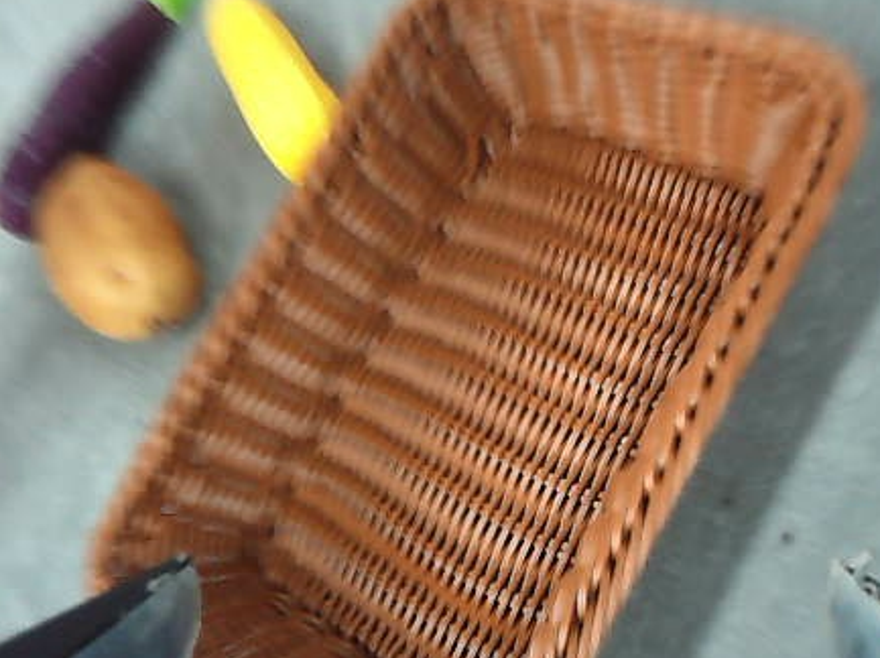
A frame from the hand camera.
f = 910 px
Which is the far one, the purple eggplant at (82, 110) or the basket at (417, 459)? Use a full sentence. -> Of the purple eggplant at (82, 110) and the basket at (417, 459), the one farther from the camera is the purple eggplant.
Planning a pinch grasp: is the potato at (122, 269) narrower than the 4 inches finger gap? Answer yes or no. -> Yes
